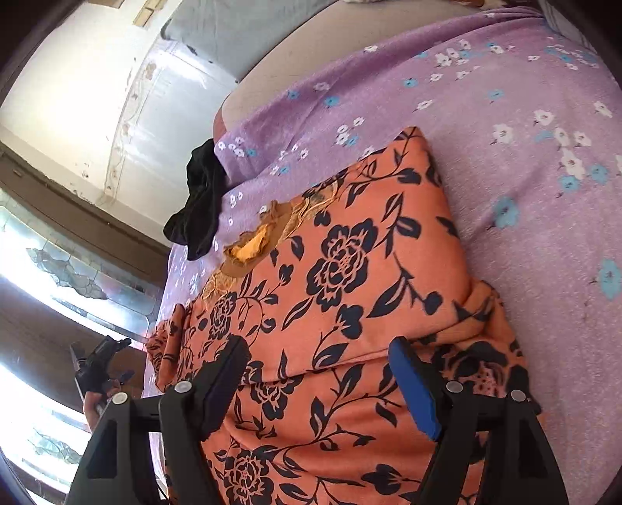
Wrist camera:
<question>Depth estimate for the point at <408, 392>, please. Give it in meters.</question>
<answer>0.082 meters</answer>
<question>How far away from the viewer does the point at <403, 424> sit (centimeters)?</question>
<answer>10.6 centimeters</answer>
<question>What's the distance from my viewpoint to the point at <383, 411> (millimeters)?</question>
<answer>116 millimeters</answer>
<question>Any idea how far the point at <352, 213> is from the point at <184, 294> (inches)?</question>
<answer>19.5 inches</answer>
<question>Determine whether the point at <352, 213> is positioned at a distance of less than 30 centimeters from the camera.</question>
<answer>yep</answer>
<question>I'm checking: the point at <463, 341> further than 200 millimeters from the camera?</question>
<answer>nope</answer>
